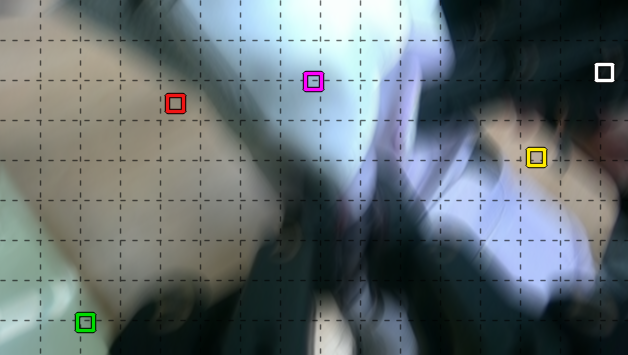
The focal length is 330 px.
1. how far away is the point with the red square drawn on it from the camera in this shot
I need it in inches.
12.5
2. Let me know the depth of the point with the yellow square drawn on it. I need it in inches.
17.1
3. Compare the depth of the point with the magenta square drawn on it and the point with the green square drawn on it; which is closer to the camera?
point with the magenta square drawn on it
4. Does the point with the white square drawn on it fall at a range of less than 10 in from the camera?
Yes.
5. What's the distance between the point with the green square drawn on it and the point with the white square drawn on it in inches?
11.5
